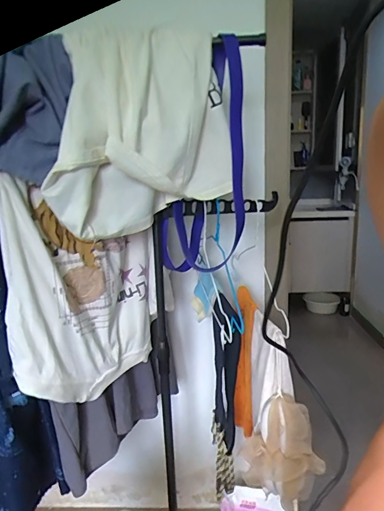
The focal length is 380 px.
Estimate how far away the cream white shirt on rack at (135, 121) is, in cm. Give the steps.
Edges: (130, 31), (130, 235)
Actual span: about 37.8 cm
Span in pixels = 235 - 31 = 204 px
Distance from the camera = focal length * actual span / span in pixels = 380 * 37.8 / 204 = 70.4 cm
